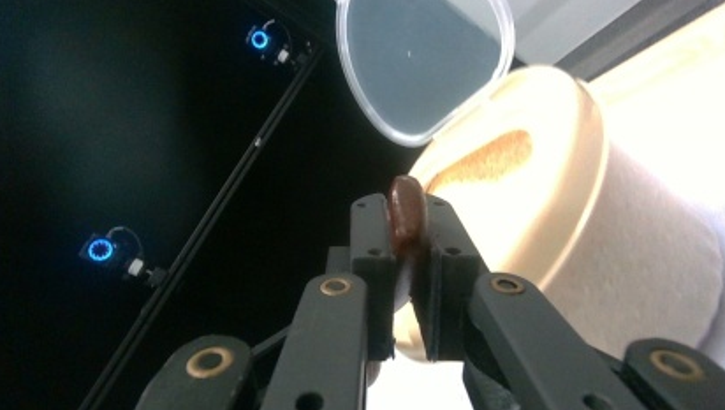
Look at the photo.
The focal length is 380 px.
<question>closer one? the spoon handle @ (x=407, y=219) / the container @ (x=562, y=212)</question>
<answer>the spoon handle</answer>
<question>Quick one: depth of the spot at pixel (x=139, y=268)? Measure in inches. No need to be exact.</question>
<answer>43 in</answer>
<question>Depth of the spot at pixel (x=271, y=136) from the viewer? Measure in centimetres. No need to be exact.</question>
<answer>133 cm</answer>
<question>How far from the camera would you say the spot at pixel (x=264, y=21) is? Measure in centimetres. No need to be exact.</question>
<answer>142 cm</answer>
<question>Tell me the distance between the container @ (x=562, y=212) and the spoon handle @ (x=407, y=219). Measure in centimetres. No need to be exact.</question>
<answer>11 cm</answer>
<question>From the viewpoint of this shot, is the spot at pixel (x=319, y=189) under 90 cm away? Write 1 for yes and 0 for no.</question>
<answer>0</answer>
